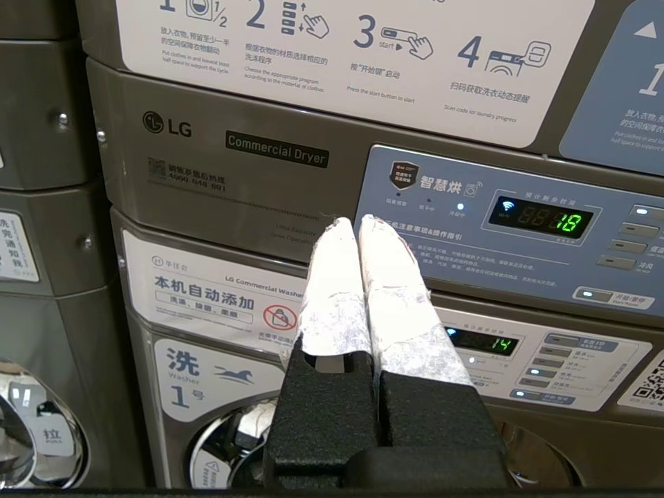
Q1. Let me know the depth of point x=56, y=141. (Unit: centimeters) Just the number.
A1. 38.7

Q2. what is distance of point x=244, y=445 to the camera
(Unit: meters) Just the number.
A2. 0.561

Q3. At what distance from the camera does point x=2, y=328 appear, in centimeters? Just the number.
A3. 50.5

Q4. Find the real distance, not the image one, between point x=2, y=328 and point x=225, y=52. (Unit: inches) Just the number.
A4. 17.2

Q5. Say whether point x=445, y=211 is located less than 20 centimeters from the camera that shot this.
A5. no

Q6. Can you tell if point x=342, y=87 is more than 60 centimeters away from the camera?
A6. no

